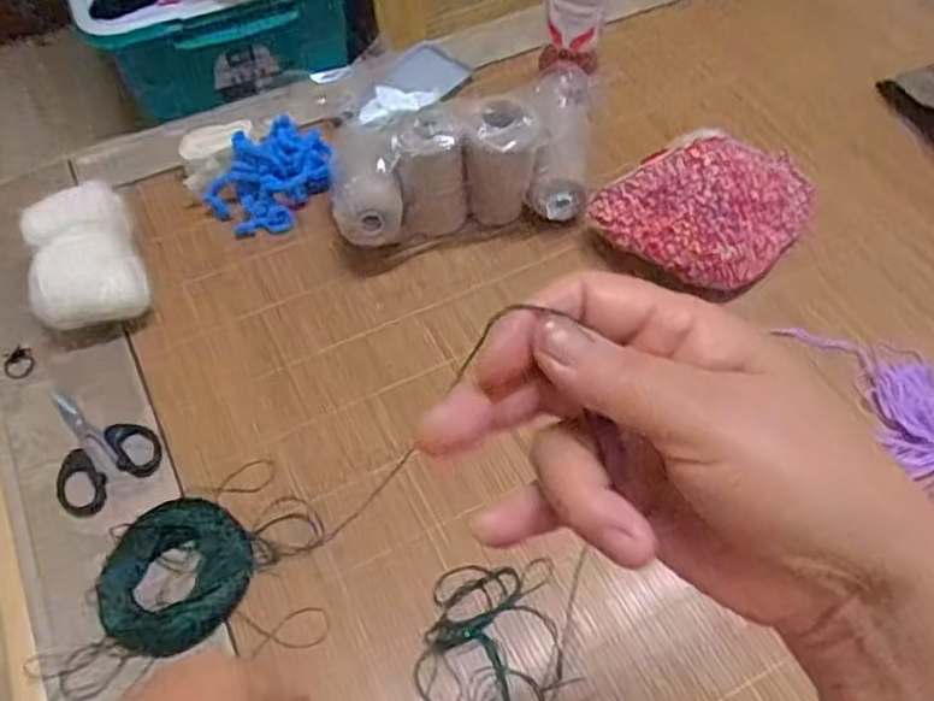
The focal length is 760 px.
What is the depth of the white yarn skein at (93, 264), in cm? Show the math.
Opposite edges: (68, 187), (95, 325)
Real span ≈ 11.5 cm
Apparent span = sqrt((95 - 68)^2 + (325 - 187)^2) = 141 px
Distance = focal length * real span / apparent span = 760 * 11.5 / 141 = 62.0 cm
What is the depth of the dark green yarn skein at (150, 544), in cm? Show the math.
Opposite edges: (174, 499), (174, 655)
Real span ≈ 10.5 cm
Apparent span = 655 - 499 = 156 px
Distance = focal length * real span / apparent span = 760 * 10.5 / 156 = 51.2 cm
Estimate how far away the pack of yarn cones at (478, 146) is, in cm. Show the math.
Opposite edges: (330, 177), (590, 140)
Real span ≈ 22.3 cm
Apparent span = sqrt((590 - 330)^2 + (177 - 140)^2) = 263 px
Distance = focal length * real span / apparent span = 760 * 22.3 / 263 = 64.4 cm
